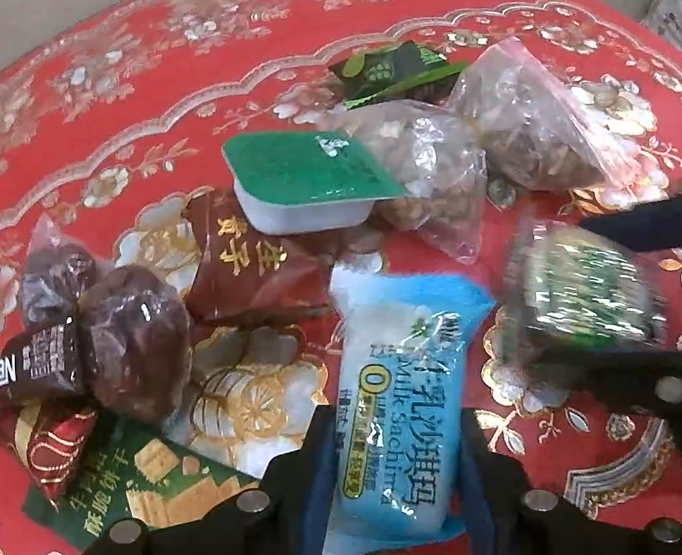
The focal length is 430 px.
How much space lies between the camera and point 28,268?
0.394 ft

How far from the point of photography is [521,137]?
148 mm

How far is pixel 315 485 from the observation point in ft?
0.272

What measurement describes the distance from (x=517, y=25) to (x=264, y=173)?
256mm

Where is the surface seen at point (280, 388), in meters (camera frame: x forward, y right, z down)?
(0.135, -0.020, 0.035)

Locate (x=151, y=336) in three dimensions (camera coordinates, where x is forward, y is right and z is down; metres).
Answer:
(0.107, -0.051, 0.015)

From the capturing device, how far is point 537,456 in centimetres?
11.5

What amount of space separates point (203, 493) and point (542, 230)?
5.06 inches

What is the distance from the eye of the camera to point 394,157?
0.149 meters

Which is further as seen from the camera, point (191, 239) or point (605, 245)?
point (191, 239)

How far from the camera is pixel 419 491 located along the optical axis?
0.093 meters

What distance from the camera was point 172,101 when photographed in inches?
9.05

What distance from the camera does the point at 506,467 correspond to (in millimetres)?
85

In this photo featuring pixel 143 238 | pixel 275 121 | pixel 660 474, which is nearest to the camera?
pixel 660 474

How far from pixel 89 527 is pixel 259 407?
0.071 m

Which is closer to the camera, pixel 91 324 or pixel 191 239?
pixel 91 324

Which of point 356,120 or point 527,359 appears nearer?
point 527,359

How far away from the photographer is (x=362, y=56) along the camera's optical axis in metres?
0.191

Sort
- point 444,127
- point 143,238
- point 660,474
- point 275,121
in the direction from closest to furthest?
point 660,474, point 444,127, point 143,238, point 275,121

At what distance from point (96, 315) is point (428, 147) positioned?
121 millimetres

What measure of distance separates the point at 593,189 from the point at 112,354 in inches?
7.34

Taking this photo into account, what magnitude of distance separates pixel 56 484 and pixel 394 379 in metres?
0.107

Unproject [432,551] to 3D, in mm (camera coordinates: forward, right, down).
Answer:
(104, 25, 78)
